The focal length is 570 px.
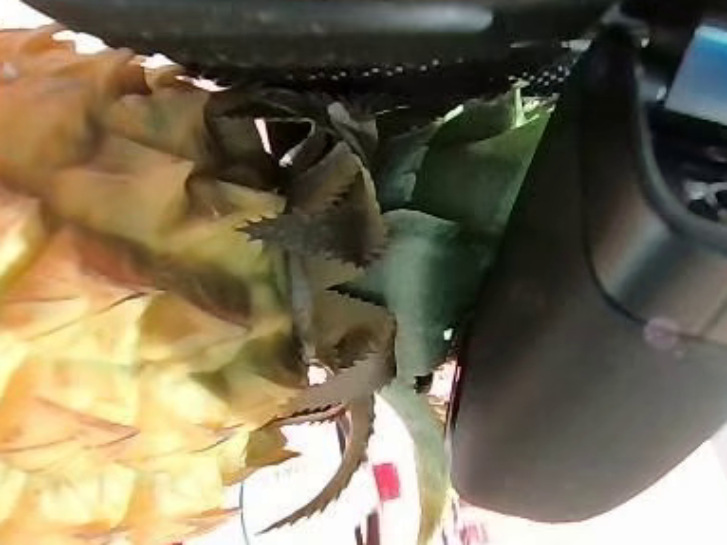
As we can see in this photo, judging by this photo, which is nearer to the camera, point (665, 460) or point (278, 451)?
point (665, 460)

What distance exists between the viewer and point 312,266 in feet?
0.286

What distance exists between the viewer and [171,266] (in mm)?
84

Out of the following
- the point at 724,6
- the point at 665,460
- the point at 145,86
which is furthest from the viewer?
the point at 145,86

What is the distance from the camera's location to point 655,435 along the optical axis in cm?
6.6

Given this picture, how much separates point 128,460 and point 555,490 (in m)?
0.062

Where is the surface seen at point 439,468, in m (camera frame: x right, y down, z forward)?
(0.014, 0.035, 0.102)

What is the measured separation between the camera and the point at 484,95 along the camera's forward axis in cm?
8.1

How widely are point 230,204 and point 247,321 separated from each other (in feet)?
0.056

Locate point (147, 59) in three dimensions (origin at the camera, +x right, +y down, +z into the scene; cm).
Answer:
(-3.0, -3.0, 8.5)

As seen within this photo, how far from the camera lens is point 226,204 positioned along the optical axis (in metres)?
0.086

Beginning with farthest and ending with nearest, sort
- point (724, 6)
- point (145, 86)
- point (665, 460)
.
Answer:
1. point (145, 86)
2. point (665, 460)
3. point (724, 6)

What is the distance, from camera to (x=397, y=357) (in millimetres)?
92

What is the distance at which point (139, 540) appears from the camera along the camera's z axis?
0.097m

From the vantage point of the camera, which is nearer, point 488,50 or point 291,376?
point 488,50

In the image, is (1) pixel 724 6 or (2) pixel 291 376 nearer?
(1) pixel 724 6

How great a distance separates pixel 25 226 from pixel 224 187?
25 mm

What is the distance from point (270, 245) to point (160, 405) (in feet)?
0.090

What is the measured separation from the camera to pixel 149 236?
0.275ft

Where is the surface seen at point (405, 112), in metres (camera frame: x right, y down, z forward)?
(0.007, -0.025, 0.089)

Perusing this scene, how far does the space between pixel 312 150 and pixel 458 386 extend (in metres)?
0.043

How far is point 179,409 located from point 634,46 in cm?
7.5

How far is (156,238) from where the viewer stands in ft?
0.276
